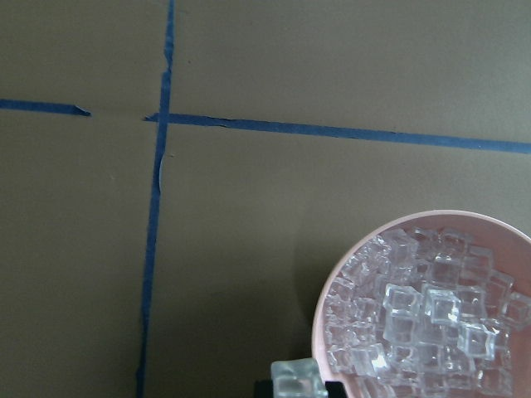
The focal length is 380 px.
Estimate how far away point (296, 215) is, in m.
0.39
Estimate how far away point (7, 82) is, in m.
0.39
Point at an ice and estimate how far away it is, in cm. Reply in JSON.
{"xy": [295, 377], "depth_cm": 15.2}
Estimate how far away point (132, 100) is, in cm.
39.0
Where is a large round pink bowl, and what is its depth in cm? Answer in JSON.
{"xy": [509, 244], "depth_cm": 30.5}
